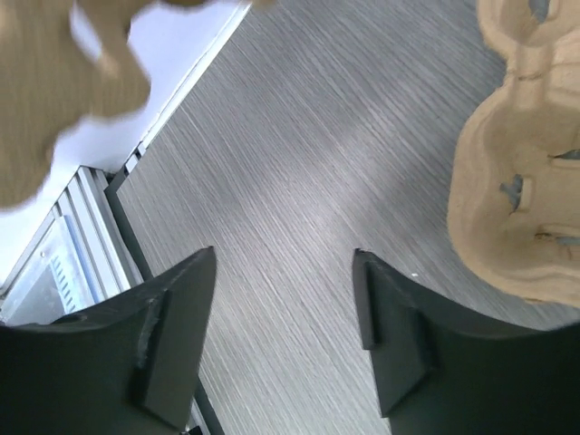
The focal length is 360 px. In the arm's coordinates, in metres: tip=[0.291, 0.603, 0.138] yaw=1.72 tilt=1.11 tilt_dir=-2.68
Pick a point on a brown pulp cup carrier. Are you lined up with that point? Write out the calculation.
Brown pulp cup carrier: at (514, 198)
Where the gripper would land if it went straight down: (374, 263)
Error right in the picture ≈ 0.085 m
Error up in the picture ≈ 0.036 m
Picture right, in the arm's axes = (cos(yaw), sin(yaw)) = (cos(1.72), sin(1.72)) = (-0.149, 0.989)
Picture up, in the arm's axes = (-sin(yaw), cos(yaw)) = (-0.989, -0.149)
Move = error right × picture right + error up × picture up = 0.085 × (-0.149, 0.989) + 0.036 × (-0.989, -0.149) = (-0.048, 0.079) m
New position = tip + move = (0.291, 0.603) + (-0.048, 0.079) = (0.243, 0.682) m
Length of the move = √((-0.048)² + 0.079²) = 0.092 m
Lined up (within 0.02 m)? 0.092 ≥ 0.02, so no
